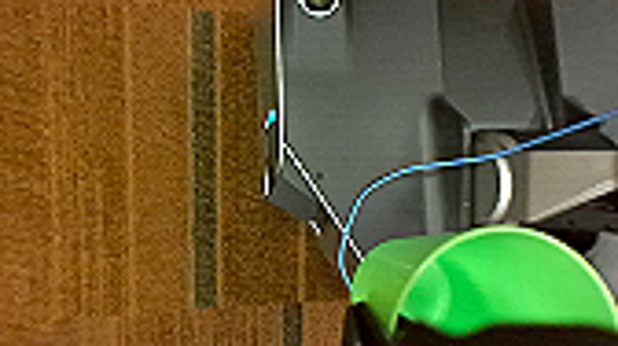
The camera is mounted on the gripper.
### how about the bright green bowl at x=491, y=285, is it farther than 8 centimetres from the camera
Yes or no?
yes

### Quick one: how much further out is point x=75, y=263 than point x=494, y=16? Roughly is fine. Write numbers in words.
fourteen centimetres

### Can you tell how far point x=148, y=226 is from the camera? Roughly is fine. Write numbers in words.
sixty-five centimetres

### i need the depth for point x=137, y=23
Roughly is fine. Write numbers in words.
sixty-four centimetres

